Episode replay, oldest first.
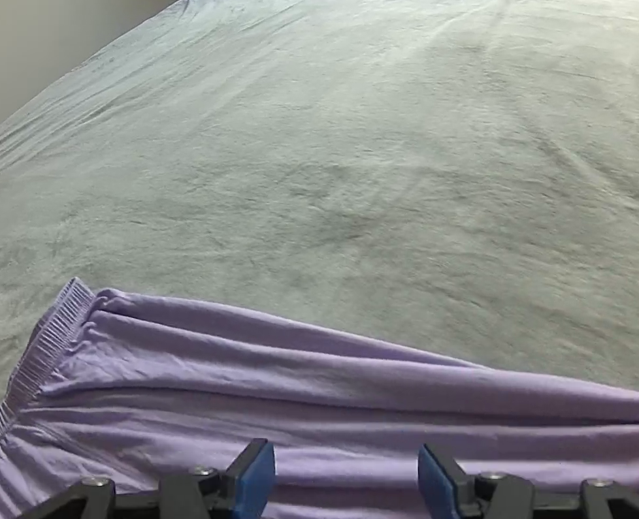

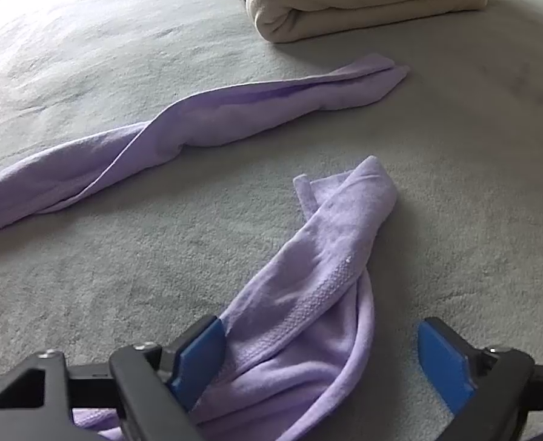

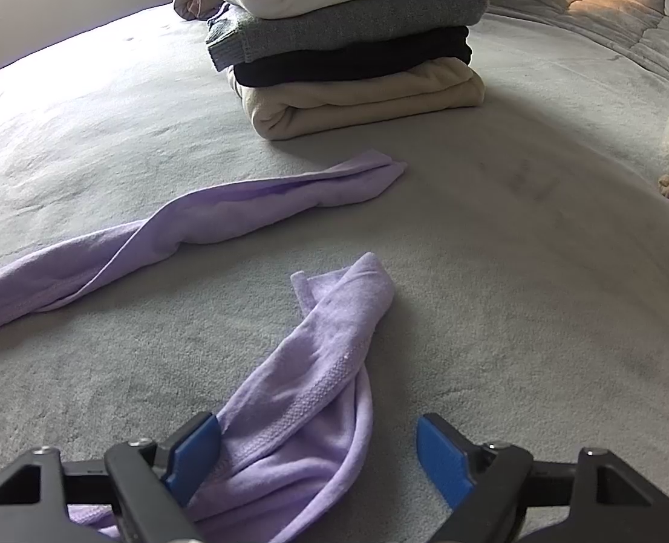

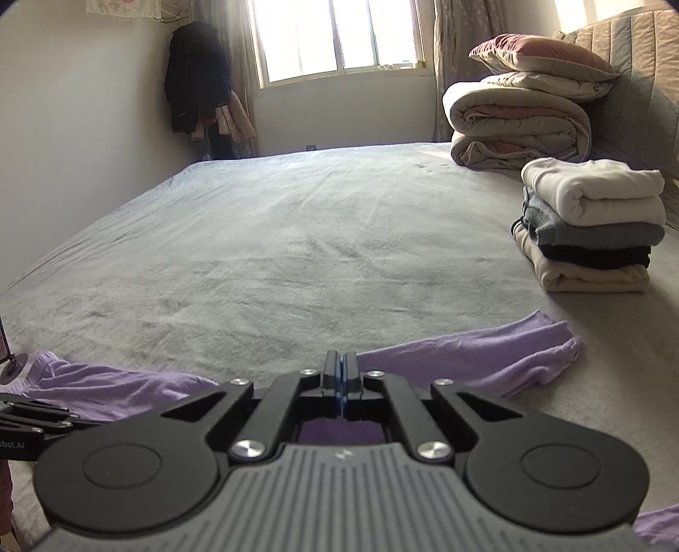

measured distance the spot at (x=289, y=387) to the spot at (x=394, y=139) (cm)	258.7
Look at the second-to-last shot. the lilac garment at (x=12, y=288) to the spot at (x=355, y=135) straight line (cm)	25.8
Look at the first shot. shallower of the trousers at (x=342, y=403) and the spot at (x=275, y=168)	trousers at (x=342, y=403)
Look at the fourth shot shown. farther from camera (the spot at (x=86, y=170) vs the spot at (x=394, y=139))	spot at (x=394, y=139)
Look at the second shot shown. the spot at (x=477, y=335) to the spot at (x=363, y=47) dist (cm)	22.7
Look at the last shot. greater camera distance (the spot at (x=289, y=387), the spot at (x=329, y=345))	spot at (x=329, y=345)
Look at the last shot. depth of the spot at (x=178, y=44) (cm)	179.9
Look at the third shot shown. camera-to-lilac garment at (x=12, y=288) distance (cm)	21.1
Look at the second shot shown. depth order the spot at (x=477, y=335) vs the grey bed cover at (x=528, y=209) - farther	grey bed cover at (x=528, y=209)
